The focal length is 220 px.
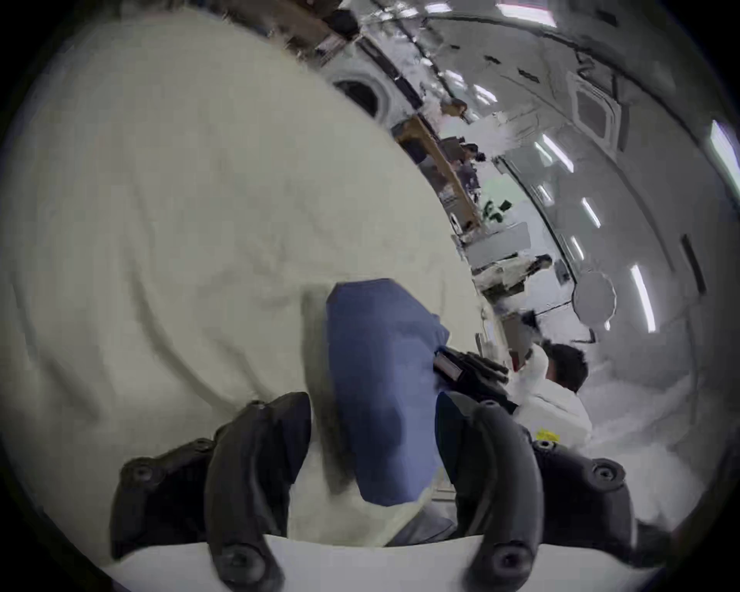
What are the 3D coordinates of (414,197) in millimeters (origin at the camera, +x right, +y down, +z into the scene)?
(111, -252, 512)

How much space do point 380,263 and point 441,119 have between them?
251.4 cm

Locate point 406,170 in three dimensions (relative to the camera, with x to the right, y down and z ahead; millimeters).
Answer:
(107, -373, 576)

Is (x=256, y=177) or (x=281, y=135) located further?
(x=281, y=135)

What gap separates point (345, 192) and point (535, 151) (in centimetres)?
802.5

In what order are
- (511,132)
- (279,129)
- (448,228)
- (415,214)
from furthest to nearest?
(511,132)
(448,228)
(415,214)
(279,129)

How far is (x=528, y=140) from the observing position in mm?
4332

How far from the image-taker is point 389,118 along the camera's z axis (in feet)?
3.443

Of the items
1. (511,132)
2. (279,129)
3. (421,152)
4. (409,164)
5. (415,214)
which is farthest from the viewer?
(511,132)

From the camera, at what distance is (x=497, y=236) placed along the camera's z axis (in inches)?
170.07

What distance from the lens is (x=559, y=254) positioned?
4.423 meters

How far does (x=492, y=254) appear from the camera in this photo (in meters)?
4.759

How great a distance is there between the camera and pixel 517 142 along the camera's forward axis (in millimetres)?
4498

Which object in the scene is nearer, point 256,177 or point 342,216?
point 256,177

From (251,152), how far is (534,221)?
6.776 metres

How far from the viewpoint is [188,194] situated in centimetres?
8.7

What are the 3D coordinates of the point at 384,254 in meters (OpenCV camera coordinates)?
(0.017, -0.051, 0.260)

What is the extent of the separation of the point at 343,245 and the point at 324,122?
21.9 centimetres

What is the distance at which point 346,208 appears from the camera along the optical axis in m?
0.221

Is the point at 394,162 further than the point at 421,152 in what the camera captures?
No

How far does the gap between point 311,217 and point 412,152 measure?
229.0 cm

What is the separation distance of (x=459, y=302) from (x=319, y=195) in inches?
18.11

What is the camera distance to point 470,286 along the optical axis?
81.9 cm
